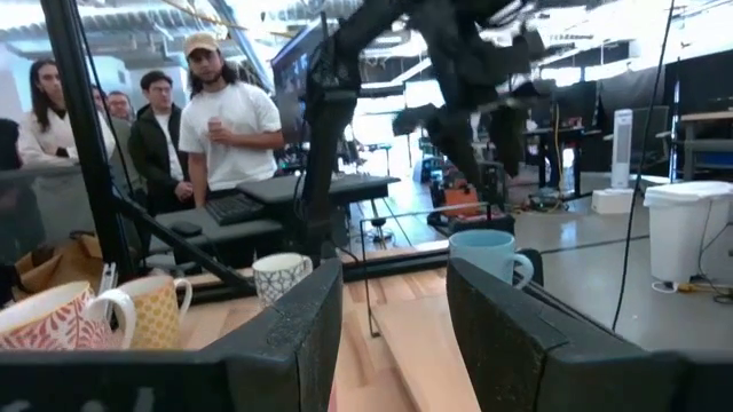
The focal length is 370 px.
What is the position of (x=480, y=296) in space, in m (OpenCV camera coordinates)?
(0.026, 0.020, 0.082)

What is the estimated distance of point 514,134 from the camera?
39.9cm

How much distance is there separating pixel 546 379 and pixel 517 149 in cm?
38.2

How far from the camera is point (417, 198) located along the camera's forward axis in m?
4.89

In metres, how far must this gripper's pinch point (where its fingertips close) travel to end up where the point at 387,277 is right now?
0.68

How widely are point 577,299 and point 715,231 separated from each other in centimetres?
100.0

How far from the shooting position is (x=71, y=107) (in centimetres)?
63.2

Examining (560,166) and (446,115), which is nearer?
(446,115)

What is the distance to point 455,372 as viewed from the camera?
1.284 feet

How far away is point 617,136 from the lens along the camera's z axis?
13.662 ft

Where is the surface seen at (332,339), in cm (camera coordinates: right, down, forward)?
(-0.8, 3.2, 8.9)

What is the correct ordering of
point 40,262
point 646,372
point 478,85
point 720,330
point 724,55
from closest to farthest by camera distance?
point 646,372
point 478,85
point 40,262
point 720,330
point 724,55

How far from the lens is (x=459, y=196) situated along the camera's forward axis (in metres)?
4.32

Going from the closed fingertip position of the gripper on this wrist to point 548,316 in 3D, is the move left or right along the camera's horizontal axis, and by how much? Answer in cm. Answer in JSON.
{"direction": "right", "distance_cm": 2.4}

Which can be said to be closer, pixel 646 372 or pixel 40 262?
pixel 646 372

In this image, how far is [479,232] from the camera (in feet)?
1.80

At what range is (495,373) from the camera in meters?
0.08

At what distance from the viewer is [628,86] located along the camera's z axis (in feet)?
14.42

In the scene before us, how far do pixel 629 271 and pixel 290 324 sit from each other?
324.0 cm

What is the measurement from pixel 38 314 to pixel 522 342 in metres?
0.38

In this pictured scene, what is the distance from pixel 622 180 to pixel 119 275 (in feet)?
16.37

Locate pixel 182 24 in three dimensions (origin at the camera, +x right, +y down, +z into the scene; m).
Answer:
(-1.943, -1.945, 3.900)

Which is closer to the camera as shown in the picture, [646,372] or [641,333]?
[646,372]

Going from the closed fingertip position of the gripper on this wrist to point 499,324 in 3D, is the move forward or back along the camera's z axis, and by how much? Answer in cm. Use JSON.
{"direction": "back", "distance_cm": 3.5}

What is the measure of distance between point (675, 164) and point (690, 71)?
3.522 ft

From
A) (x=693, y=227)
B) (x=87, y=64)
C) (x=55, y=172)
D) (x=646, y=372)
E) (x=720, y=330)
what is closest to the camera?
(x=646, y=372)

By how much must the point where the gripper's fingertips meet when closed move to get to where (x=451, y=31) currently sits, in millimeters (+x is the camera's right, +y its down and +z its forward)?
(80, -199, 269)
